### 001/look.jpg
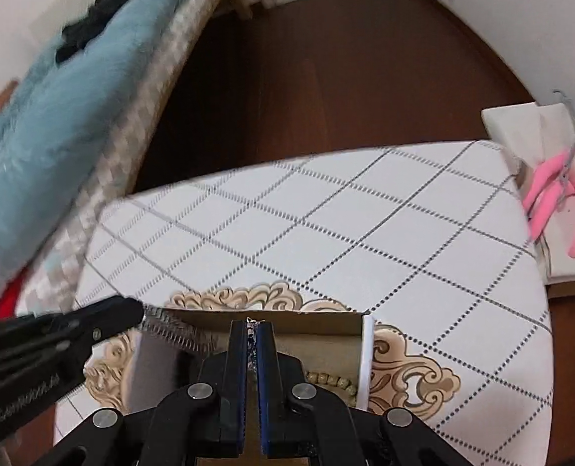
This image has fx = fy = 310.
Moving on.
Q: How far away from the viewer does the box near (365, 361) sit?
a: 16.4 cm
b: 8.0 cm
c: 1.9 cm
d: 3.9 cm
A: a
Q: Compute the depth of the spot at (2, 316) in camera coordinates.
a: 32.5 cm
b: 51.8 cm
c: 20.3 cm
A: a
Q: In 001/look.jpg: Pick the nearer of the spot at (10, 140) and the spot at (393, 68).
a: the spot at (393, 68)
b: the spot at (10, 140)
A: b
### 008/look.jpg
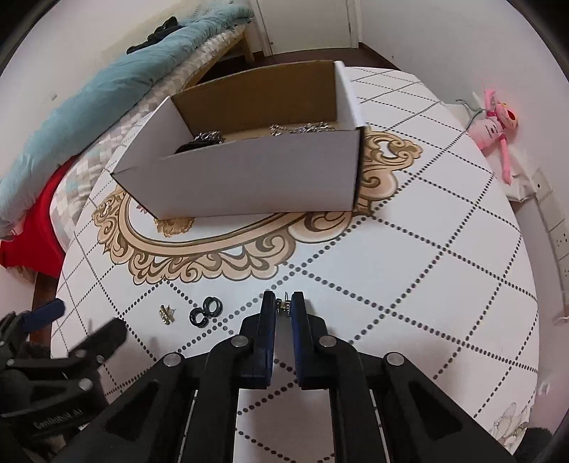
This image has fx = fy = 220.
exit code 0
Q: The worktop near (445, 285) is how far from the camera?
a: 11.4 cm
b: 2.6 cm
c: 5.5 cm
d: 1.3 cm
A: a
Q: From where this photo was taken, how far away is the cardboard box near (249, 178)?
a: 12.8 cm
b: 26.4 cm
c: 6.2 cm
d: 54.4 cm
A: a
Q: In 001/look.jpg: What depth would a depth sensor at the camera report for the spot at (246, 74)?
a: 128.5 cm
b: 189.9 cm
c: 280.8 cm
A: a
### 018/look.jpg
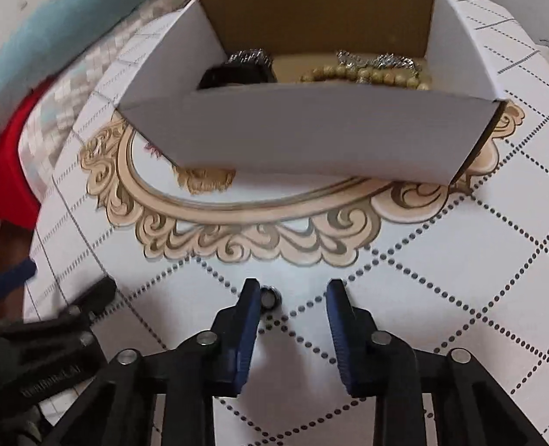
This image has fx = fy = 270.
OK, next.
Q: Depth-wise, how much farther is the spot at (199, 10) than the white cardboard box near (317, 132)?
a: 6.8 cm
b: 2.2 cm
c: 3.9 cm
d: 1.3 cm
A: c
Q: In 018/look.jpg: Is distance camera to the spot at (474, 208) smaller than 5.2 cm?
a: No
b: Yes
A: a
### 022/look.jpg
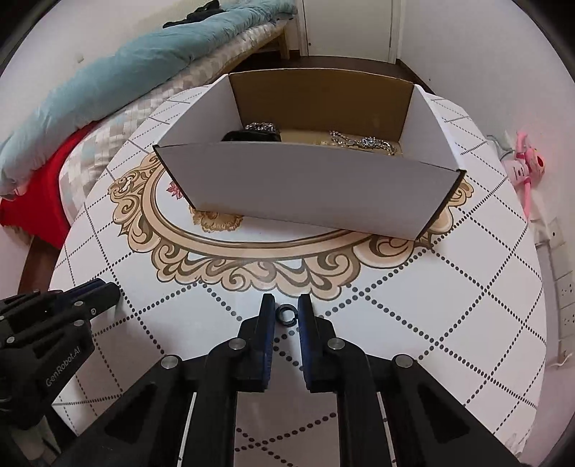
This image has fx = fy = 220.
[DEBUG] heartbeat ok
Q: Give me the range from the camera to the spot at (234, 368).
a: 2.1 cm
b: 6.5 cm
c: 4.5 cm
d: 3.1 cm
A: b
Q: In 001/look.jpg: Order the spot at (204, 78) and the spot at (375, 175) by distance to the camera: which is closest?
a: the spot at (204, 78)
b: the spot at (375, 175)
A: b
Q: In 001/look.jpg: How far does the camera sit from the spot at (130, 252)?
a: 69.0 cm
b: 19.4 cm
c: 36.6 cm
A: c
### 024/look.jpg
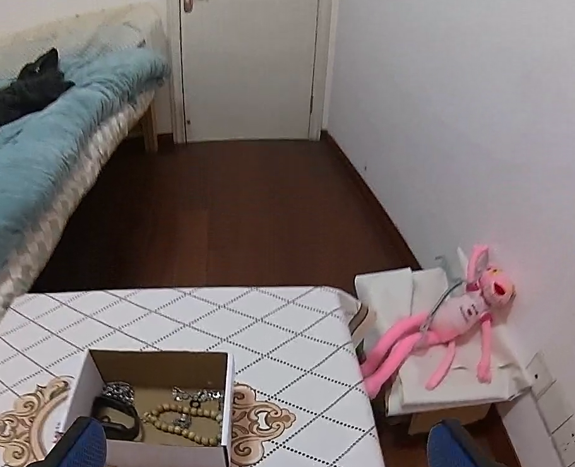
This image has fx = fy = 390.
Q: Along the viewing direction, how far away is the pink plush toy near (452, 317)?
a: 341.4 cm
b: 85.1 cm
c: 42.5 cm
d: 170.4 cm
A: b
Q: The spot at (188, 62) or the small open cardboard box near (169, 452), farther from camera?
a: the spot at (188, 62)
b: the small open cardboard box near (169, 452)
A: a
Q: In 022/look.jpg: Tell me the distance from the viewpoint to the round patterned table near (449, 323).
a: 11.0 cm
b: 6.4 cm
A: a
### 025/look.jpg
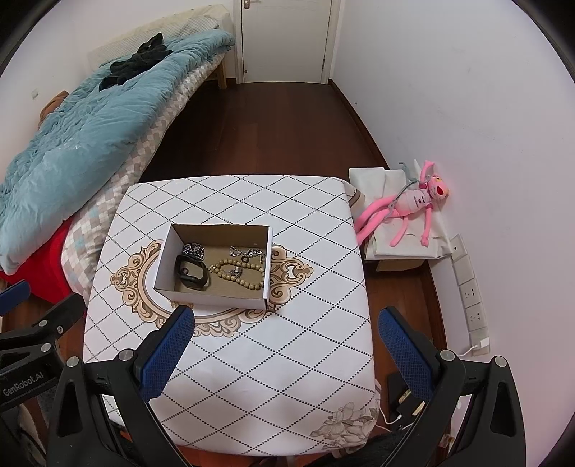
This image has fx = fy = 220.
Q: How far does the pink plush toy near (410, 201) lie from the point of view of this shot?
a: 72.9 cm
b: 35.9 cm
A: a
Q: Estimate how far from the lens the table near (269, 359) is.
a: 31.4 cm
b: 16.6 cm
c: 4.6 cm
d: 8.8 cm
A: a
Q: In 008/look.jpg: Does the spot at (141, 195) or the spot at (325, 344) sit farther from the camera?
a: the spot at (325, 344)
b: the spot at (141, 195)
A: b
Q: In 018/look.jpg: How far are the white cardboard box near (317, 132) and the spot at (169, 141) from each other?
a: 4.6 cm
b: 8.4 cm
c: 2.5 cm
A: b
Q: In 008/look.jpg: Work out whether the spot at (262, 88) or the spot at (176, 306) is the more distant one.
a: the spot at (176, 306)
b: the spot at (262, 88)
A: b
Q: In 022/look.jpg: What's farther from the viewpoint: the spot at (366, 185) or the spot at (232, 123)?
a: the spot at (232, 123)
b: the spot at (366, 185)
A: a
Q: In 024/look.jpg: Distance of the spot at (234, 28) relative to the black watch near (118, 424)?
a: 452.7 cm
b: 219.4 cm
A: b
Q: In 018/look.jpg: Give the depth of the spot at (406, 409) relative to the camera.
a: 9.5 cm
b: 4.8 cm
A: b
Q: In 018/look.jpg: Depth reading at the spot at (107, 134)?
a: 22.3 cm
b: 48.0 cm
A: a
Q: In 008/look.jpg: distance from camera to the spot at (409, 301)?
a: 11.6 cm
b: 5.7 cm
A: a
